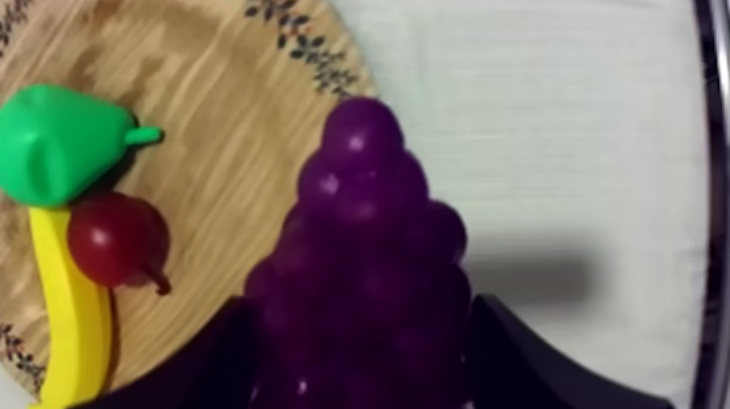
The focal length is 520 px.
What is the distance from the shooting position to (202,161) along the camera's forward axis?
0.888 feet

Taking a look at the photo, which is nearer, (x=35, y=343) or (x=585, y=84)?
(x=585, y=84)

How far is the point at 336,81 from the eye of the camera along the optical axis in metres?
0.25

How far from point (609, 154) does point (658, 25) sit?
0.08 metres

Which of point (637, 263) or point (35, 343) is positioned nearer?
point (637, 263)

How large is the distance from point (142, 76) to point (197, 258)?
0.360 feet

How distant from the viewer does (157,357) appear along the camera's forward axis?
0.929 feet

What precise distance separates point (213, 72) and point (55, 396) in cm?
21.8

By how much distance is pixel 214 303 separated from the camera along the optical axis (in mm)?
277

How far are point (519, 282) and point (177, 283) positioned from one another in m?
0.19

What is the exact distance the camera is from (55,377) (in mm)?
254

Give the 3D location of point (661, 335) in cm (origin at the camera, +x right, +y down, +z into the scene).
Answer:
(17.2, 7.5, 25.4)

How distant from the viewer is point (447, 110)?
257mm

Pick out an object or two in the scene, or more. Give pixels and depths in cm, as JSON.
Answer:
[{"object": "wooden board", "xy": [214, 117], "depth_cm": 26.8}]

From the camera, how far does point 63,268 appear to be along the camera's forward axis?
248 millimetres

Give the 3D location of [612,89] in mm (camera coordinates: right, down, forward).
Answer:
(133, -61, 247)

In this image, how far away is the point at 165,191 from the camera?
275 millimetres
